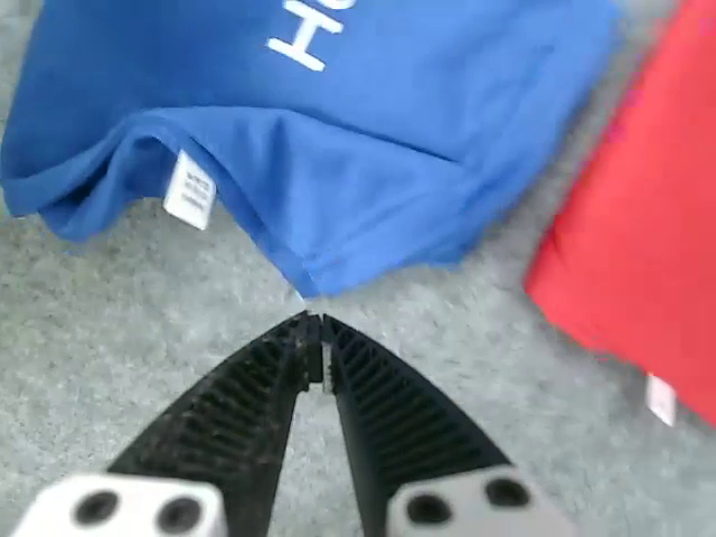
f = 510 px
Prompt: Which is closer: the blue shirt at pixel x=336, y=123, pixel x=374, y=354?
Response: Pixel x=374, y=354

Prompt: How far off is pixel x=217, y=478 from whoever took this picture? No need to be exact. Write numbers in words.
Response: Eighty-two millimetres

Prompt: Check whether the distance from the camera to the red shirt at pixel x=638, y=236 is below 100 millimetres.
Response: No

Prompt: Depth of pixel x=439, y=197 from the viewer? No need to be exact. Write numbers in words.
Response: One hundred ninety-eight millimetres

